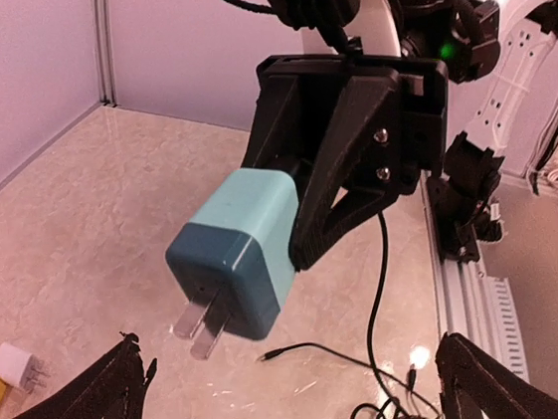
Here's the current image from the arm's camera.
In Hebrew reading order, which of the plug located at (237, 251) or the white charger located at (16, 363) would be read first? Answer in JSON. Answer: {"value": "the plug"}
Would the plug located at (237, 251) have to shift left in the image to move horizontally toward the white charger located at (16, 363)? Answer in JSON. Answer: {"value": "yes"}
